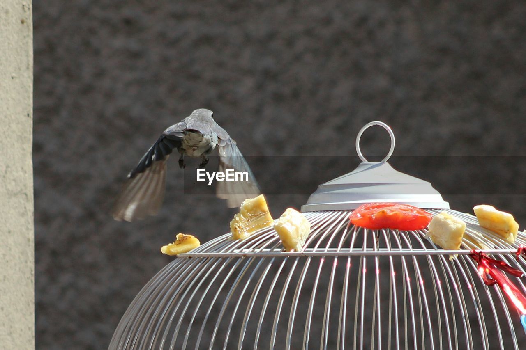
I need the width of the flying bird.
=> approximately 0.124 m
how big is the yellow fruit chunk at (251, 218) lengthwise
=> approximately 0.039 m
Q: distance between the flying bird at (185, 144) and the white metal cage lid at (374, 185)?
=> approximately 0.188 m
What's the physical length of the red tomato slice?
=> approximately 0.059 m
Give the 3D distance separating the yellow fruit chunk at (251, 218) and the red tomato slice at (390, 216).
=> approximately 0.117 m
